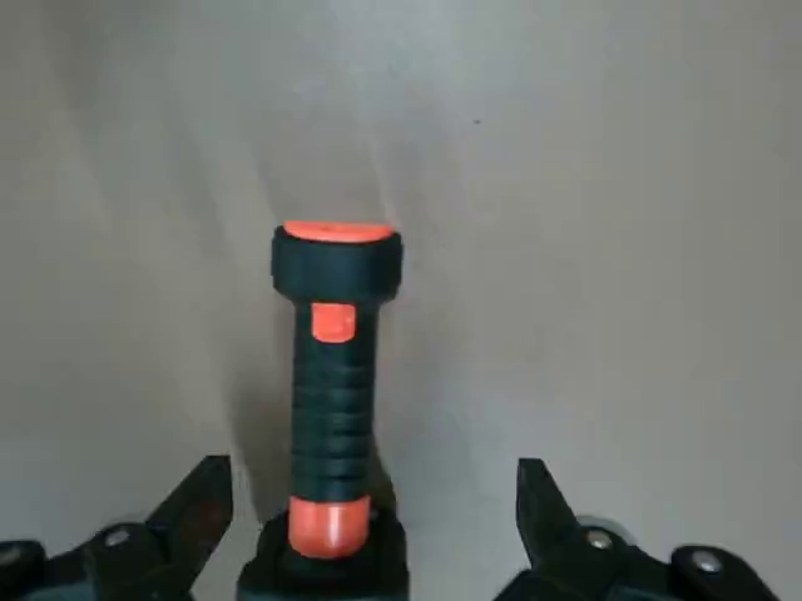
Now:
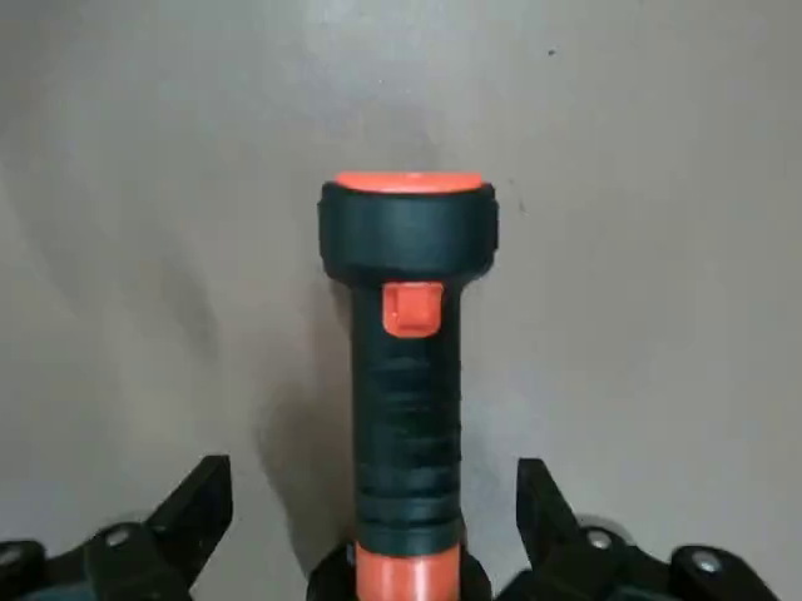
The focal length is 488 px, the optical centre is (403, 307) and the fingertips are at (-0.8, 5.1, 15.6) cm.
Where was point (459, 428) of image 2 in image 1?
[371, 409]
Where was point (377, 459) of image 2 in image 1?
[306, 428]
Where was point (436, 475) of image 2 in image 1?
[348, 443]
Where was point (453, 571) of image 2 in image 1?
[362, 517]
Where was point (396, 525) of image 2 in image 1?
[318, 478]
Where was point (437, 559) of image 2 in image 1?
[348, 505]
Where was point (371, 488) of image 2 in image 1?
[300, 450]
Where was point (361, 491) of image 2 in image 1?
[293, 452]
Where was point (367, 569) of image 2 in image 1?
[297, 510]
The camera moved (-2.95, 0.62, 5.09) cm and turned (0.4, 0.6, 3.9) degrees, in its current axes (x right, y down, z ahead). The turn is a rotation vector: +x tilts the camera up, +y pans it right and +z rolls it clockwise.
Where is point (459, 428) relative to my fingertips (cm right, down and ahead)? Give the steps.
In image 1: (371, 409)
Lens distortion: small
Corrected for the turn = (371, 409) rotated by (-0.4, -0.6, -3.9) degrees = (373, 415)
Shift in x = 373 − 459 = -86 px
Pixels from centre = 373 − 403 = -30 px
Depth = (focal length × move right − pixels from centre × move ahead) ÷ shift = (488 × (-2.95) − (-30) × 5.09) ÷ (-86) = (-1439.6 − (-152.7)) ÷ (-86) = -1286.9 ÷ (-86) = 15.0 cm
Right of the camera = (x − centre x) × depth ÷ focal length = (459 − 403) × 15.0 ÷ 488 = 1.7 cm
Down from the camera = (y − centre y) × depth ÷ focal length = (428 − 307) × 15.0 ÷ 488 = 3.7 cm
Offset = (right, down, depth) − fingertips = (1.7, 3.7, 15.0) − (-0.8, 5.1, 15.6) = (2.5, -1.4, -0.6) cm
Would closing now pinch that exact spot? maybe
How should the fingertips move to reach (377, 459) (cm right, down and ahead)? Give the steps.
In image 1: (306, 428)
Lens distortion: small
Corrected for the turn = (306, 428) rotated by (-0.4, -0.6, -3.9) degrees = (309, 438)
Shift in x = 309 − 377 = -68 px
Pixels from centre = 309 − 403 = -94 px
Depth = (focal length × move right − pixels from centre × move ahead) ÷ shift = (488 × (-2.95) − (-94) × 5.09) ÷ (-68) = (-1439.6 − (-478.46)) ÷ (-68) = -961.14 ÷ (-68) = 14.1 cm
Right of the camera = (x − centre x) × depth ÷ focal length = (377 − 403) × 14.1 ÷ 488 = -0.8 cm
Down from the camera = (y − centre y) × depth ÷ focal length = (459 − 307) × 14.1 ÷ 488 = 4.4 cm
Offset = (right, down, depth) − fingertips = (-0.8, 4.4, 14.1) − (-0.8, 5.1, 15.6) = (0.0, -0.7, -1.5) cm
Would closing now pinch that exact spot? yes
